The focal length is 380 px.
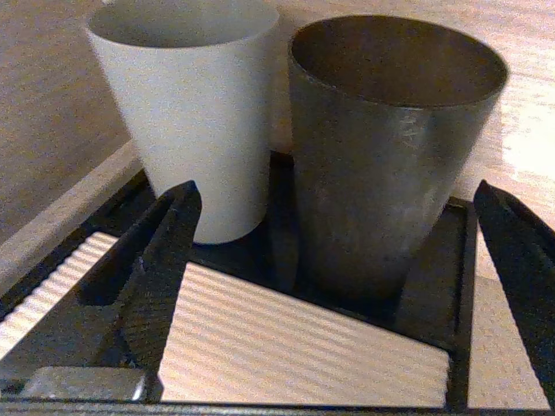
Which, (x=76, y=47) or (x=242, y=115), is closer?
(x=242, y=115)

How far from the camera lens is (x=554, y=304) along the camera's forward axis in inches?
2.99

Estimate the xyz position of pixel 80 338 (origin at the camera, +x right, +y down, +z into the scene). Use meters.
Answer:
(-0.034, 0.023, 0.068)

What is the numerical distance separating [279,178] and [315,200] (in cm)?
8.8

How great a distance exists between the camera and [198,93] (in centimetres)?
14.1

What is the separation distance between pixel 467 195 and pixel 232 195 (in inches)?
6.90

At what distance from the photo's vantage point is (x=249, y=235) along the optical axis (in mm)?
216

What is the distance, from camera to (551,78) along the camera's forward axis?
19.1cm

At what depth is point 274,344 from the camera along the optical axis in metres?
0.171

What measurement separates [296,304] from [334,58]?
11.8cm

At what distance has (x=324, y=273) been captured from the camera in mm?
186

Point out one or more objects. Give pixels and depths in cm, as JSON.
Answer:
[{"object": "pale ribbed top panel", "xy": [284, 358], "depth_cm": 16.6}]

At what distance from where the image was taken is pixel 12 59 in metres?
0.220

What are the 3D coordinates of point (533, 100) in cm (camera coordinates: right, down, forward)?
(14.6, -6.2, 20.3)

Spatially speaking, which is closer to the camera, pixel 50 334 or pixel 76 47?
pixel 50 334

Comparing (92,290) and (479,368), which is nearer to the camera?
(92,290)

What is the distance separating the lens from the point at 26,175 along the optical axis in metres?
0.245

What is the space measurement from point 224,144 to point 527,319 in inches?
4.92
